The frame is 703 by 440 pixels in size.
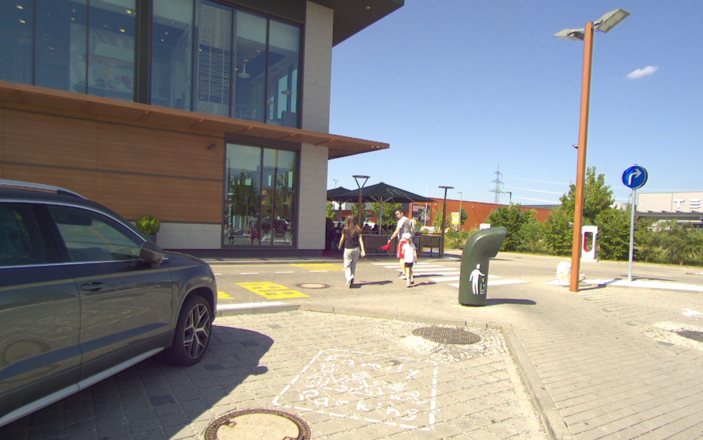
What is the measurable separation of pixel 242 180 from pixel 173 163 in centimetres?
2177

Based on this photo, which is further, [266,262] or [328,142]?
[328,142]

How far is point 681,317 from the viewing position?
25.2 ft

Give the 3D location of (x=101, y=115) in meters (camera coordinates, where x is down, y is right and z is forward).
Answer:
(-2.80, -7.00, 12.32)

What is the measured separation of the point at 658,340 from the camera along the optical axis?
609cm

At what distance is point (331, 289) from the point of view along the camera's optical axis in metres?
9.20

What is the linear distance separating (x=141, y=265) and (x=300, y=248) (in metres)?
12.5

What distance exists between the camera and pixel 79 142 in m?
12.0

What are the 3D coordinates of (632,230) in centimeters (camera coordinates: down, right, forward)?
(55, 1543, 2518)

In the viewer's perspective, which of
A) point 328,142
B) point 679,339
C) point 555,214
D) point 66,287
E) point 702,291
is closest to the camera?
point 66,287

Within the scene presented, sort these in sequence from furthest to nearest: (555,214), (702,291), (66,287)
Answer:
1. (555,214)
2. (702,291)
3. (66,287)

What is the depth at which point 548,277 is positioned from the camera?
464 inches

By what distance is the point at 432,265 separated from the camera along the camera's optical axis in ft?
48.0

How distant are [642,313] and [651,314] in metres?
0.12

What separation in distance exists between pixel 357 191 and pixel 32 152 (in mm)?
10370

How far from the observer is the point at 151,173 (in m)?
13.1

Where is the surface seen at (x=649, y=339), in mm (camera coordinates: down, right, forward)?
(1562, 4040, 6161)

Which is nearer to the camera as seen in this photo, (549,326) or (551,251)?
(549,326)

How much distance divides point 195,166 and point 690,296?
13.3 meters

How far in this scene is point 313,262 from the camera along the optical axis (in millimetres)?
13987

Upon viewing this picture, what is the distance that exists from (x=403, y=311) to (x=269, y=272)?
5402mm

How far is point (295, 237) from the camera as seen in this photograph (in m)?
15.8
